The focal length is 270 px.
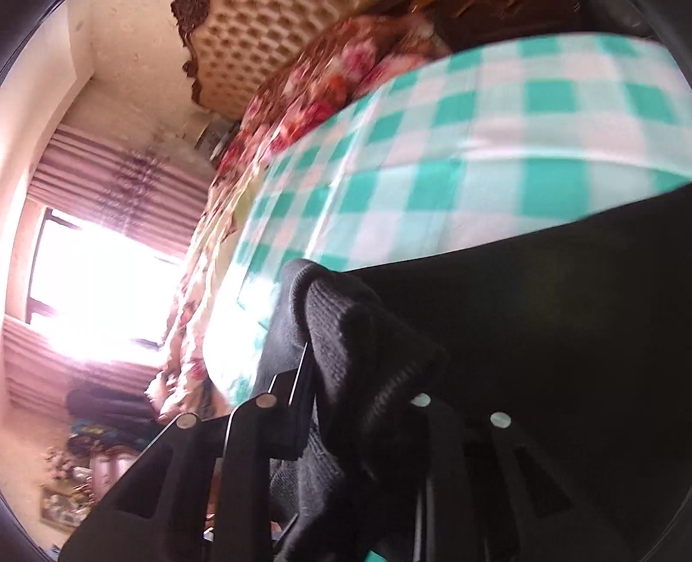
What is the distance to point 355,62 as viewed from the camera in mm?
639

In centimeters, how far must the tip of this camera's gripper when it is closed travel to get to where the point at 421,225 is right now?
14.6

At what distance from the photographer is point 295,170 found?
512mm

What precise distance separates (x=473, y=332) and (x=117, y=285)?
2.768m

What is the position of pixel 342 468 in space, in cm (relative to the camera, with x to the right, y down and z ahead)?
(-0.1, 6.9, 8.4)

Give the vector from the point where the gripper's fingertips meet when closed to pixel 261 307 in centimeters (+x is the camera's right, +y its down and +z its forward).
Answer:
(-13.8, -0.1, 29.3)

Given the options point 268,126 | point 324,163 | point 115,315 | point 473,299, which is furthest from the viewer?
point 115,315

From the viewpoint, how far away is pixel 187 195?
2094mm

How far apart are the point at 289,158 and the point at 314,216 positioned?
10.90 inches

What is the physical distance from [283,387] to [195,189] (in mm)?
2642

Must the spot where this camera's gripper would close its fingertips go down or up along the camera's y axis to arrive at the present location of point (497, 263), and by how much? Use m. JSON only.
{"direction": "up", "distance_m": 0.050}

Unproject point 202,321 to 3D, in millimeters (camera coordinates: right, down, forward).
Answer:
(-494, 126, 829)

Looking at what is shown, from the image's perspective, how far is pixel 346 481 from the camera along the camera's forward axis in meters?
0.082

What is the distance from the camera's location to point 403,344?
9.3 centimetres

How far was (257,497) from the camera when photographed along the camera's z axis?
0.041 metres

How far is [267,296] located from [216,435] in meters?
0.360

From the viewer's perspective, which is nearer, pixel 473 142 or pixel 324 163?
pixel 473 142

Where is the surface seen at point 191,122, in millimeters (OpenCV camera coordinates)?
(-1464, -1546, 1896)

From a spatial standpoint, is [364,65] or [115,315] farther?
[115,315]

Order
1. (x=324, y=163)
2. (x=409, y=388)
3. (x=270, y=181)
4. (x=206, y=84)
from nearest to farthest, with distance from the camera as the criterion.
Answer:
(x=409, y=388) → (x=324, y=163) → (x=270, y=181) → (x=206, y=84)

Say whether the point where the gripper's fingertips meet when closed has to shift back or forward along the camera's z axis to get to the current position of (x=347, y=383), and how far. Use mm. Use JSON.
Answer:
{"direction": "back", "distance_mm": 42}

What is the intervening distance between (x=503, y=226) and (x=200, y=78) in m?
2.276

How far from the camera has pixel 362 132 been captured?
0.358 metres

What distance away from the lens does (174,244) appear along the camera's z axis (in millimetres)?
2126

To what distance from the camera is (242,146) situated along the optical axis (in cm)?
121.6

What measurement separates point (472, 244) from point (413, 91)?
0.266 metres

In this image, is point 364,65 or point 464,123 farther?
point 364,65
